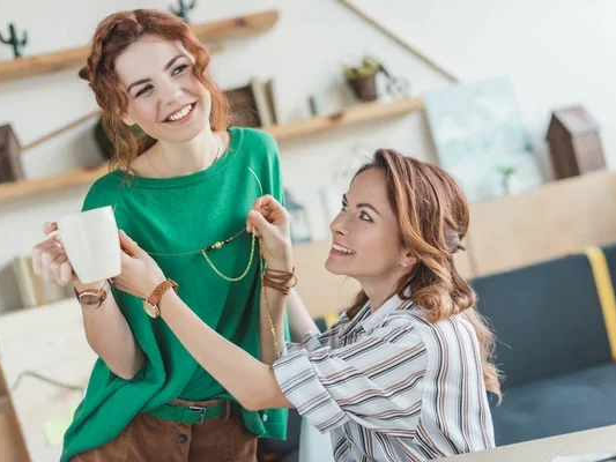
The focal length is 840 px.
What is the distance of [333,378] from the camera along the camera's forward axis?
4.24 feet

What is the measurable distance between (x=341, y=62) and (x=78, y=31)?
111 cm

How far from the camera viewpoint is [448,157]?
3721 mm

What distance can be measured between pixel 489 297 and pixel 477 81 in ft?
4.53

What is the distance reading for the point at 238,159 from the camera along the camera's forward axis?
4.63 feet

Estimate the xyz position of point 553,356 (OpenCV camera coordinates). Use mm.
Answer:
(825, 422, 2831)

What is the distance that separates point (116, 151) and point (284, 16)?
2.36 meters

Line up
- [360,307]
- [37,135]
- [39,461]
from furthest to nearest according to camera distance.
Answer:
1. [37,135]
2. [39,461]
3. [360,307]

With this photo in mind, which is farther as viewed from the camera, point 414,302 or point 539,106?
point 539,106

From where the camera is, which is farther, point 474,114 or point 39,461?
point 474,114

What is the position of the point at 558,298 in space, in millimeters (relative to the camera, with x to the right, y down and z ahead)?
(849, 229, 2845)

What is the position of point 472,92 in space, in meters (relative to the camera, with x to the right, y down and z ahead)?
(0.74, -0.62, 3.79)

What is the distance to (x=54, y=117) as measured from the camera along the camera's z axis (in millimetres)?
3313

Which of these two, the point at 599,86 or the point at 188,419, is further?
the point at 599,86

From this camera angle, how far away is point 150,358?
4.37 feet

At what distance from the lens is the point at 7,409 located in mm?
2813

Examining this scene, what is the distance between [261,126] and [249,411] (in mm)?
2135

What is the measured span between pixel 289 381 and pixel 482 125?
271 cm

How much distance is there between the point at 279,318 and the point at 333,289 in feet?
5.83

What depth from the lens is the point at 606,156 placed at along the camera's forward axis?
3.95 meters

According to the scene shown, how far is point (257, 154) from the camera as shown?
144 cm

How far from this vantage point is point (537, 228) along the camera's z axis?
3.47 m

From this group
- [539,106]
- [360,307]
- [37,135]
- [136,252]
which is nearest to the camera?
[136,252]
